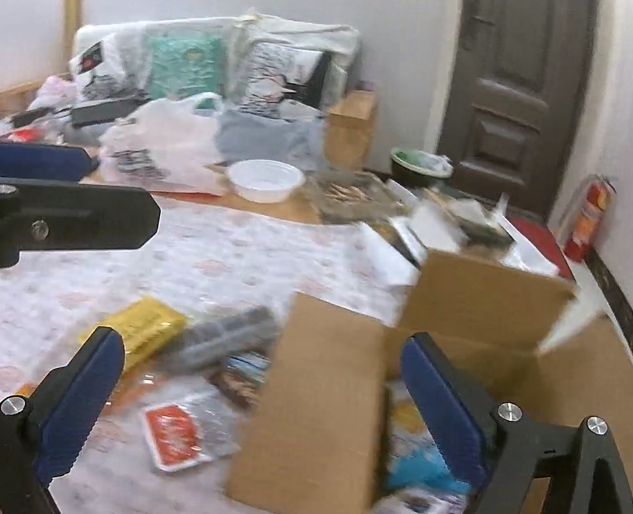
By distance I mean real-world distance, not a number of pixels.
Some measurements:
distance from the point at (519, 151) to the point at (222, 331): 7 ft.
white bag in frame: Yes.
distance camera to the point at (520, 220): 7 ft.
